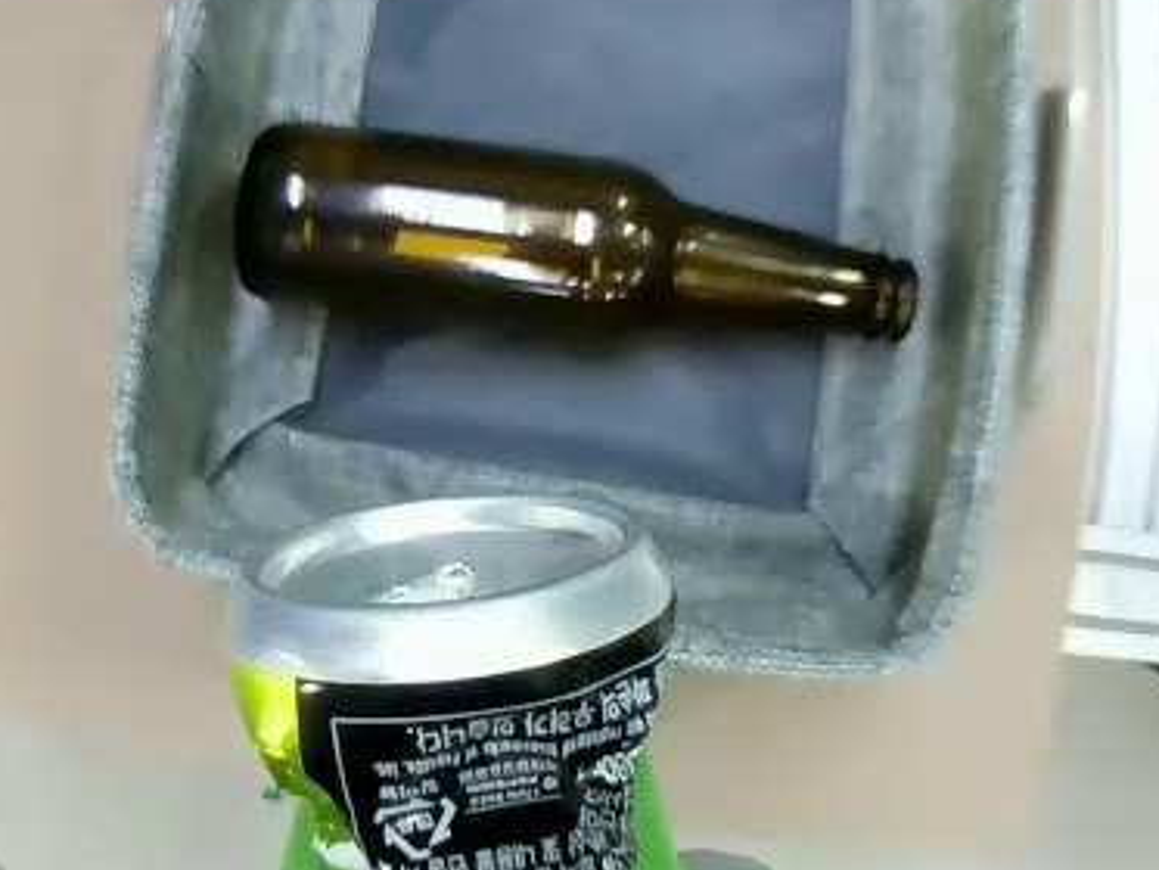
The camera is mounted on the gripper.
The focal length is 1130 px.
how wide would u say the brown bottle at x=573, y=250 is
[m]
0.044 m.
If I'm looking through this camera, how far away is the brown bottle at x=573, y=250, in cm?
29.8 cm.
